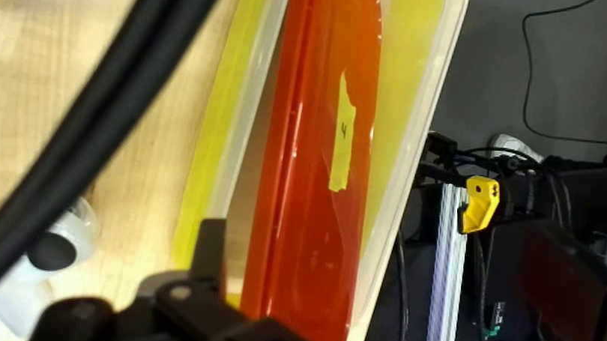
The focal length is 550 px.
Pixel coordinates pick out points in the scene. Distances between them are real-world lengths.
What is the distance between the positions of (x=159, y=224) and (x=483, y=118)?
1.73m

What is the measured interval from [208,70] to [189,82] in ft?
0.04

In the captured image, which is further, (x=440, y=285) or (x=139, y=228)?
(x=440, y=285)

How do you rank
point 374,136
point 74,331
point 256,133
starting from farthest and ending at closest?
point 374,136 > point 256,133 > point 74,331

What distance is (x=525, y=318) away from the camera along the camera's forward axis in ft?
2.76

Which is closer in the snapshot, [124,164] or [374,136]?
[124,164]

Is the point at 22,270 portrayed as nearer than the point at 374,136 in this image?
Yes

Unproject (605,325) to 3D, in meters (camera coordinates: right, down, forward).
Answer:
(0.068, 0.035, 0.126)

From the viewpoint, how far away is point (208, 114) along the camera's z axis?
0.31 meters

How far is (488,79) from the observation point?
1.86m

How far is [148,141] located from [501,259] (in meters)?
0.57

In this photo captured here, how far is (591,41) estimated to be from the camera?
2120mm

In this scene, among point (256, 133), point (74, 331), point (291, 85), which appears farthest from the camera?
point (256, 133)

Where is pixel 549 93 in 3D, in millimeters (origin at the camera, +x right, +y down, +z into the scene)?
(892, -280, 2050)

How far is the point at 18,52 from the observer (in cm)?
26.4

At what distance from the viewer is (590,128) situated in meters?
2.24

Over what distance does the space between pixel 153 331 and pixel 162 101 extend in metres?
0.22

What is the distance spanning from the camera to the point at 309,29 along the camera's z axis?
251 millimetres

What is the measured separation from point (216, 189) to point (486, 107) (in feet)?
5.77

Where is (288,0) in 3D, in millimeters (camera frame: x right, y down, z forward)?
(-7, -78, 255)

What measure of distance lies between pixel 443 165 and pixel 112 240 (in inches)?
22.55

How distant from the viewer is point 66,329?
98mm

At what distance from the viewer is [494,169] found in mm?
782
